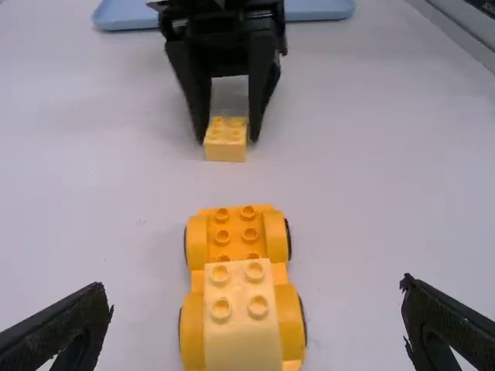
The four-stud yellow brick at 225,149 lies to the gripper's left.
Along the gripper's pointing direction, the four-stud yellow brick at 225,149 lies ahead of the fingertips by 159 millimeters.
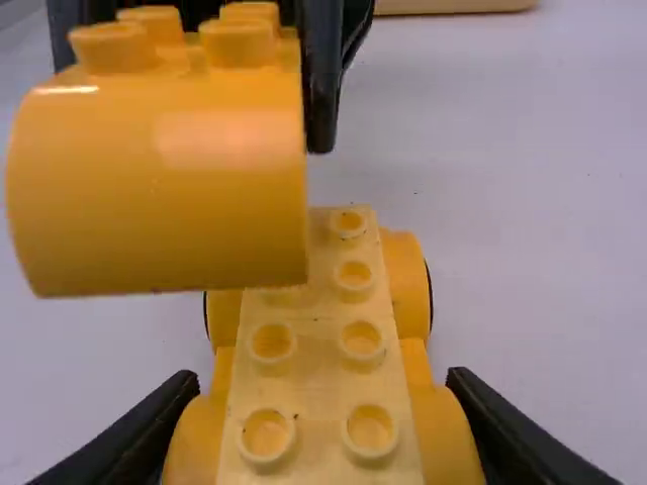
The held yellow block at 167,182 lies to the gripper's left.
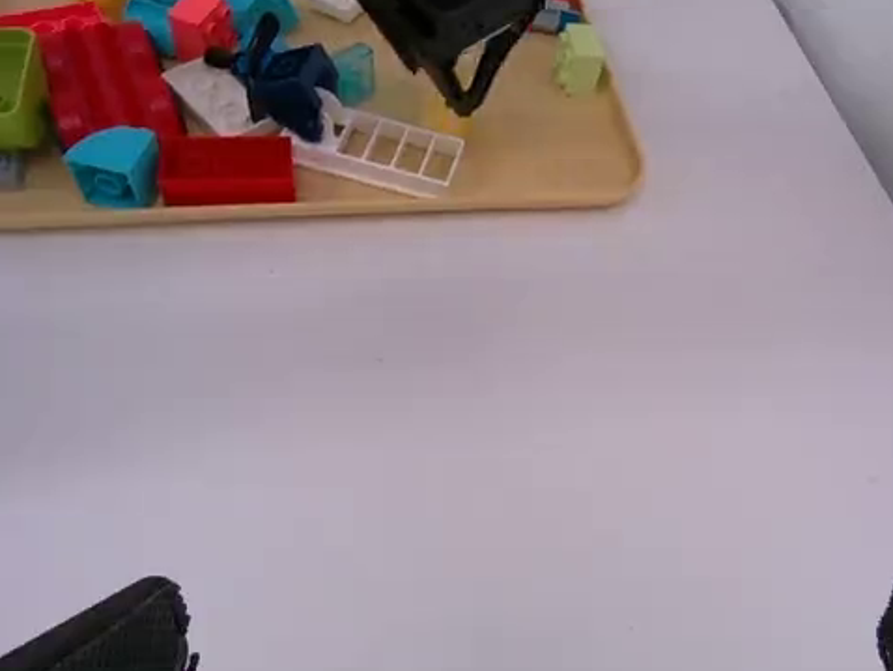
The red ribbed block at 109,83 lies to the gripper's left.
